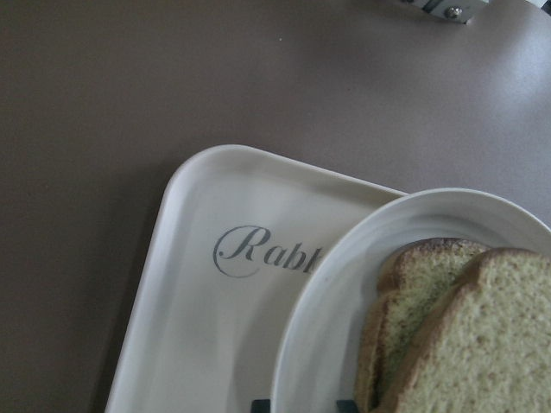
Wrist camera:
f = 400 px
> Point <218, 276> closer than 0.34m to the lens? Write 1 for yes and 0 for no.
1
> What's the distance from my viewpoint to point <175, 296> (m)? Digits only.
0.186
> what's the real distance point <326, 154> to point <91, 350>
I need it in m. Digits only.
0.153
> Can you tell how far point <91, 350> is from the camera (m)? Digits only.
0.175
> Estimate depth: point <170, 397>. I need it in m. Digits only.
0.178
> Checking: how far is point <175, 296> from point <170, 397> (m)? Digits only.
0.044
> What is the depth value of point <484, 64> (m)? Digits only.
0.287
